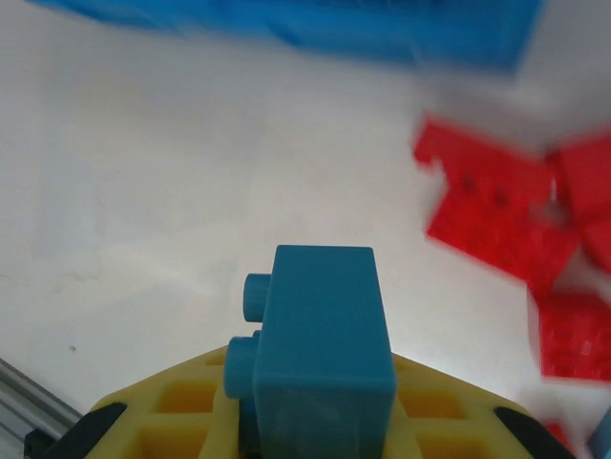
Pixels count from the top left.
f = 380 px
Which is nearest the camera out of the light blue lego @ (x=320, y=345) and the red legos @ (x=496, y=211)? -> The light blue lego.
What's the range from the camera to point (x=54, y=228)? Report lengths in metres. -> Approx. 0.348 metres.
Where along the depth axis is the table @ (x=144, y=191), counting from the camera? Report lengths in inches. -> Approx. 11.7 inches.
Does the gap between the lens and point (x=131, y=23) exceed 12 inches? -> Nope.
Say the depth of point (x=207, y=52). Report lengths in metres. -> Approx. 0.257 metres.
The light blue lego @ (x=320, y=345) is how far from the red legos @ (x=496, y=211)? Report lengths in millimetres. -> Approx. 157 millimetres.
